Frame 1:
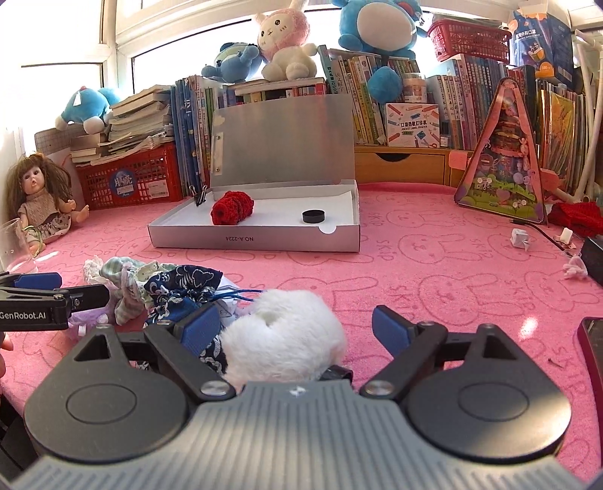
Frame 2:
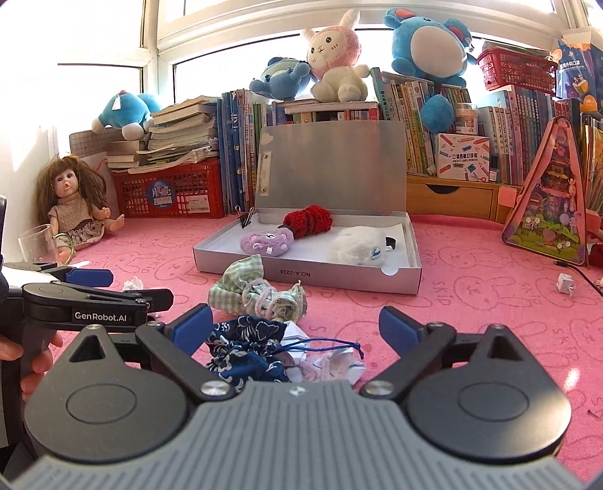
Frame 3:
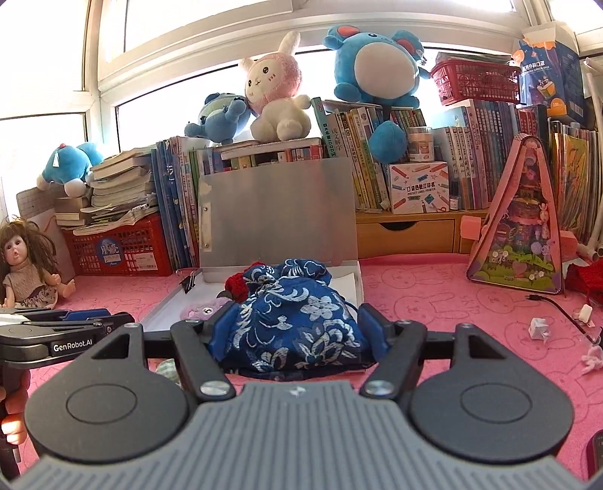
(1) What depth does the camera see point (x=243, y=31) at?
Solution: 22.7 inches
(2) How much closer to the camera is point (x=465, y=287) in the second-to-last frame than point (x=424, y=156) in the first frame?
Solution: 9.0 inches
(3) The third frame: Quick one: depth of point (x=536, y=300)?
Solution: 12.2 inches
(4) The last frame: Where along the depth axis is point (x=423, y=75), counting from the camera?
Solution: 20.8 inches
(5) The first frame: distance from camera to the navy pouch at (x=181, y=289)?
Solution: 7.6 inches
